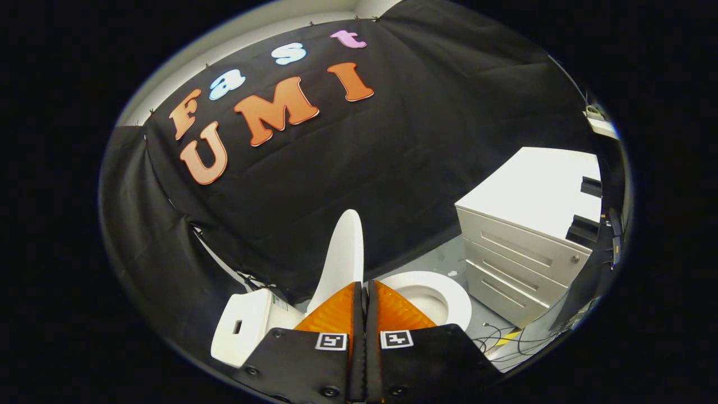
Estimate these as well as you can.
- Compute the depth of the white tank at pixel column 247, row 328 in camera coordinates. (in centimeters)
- 30.0 centimeters.
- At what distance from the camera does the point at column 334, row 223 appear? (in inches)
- 42.3 inches.
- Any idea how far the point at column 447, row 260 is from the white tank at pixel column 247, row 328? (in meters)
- 1.258 meters.
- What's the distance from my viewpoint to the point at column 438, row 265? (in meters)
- 1.178 meters.
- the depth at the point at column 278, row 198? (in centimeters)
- 93.5 centimeters.
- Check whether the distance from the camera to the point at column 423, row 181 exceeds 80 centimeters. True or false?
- True.
